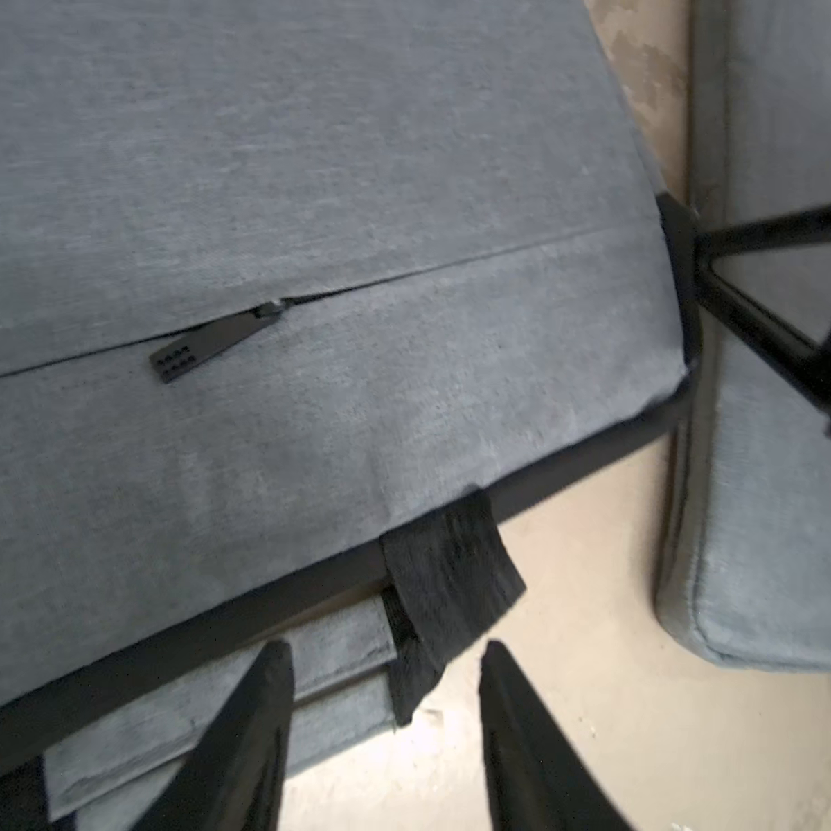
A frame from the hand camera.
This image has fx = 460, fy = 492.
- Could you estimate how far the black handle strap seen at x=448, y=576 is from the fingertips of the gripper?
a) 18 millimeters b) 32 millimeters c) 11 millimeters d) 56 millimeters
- d
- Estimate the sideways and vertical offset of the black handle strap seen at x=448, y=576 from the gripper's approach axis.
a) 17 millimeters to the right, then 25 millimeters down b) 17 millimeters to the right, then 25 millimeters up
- a
